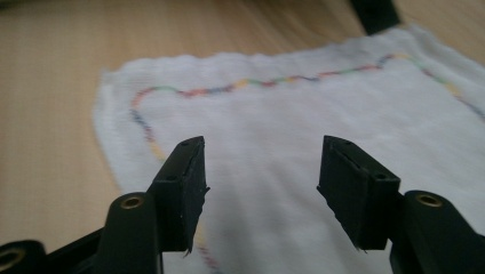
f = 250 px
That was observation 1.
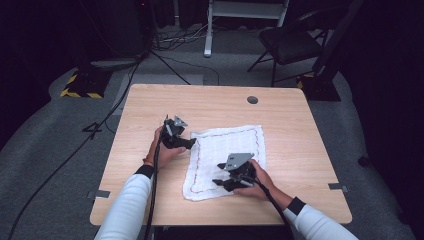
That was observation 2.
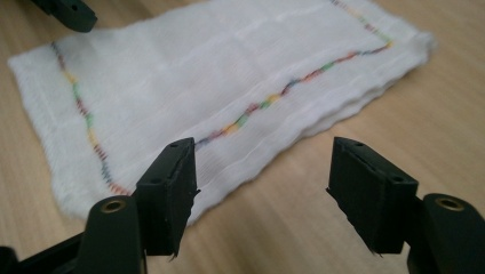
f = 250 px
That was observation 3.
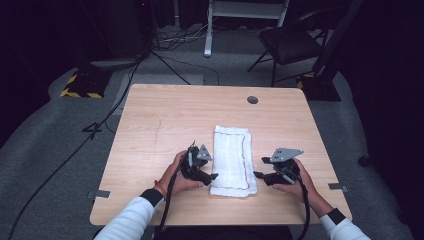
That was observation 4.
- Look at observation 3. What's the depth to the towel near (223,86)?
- Approximately 6.8 inches.
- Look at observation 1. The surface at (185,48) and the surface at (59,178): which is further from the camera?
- The surface at (185,48), I'd say.
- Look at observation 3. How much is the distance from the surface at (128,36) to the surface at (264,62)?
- Roughly 4.3 inches in a straight line.
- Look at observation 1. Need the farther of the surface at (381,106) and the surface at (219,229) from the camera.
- It would be the surface at (381,106).
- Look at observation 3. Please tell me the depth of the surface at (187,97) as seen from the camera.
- 6.6 inches from the camera.
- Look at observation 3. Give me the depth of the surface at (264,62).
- Depth: 7.1 inches.
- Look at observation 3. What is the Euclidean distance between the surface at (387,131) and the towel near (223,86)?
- Roughly 4.5 inches in a straight line.
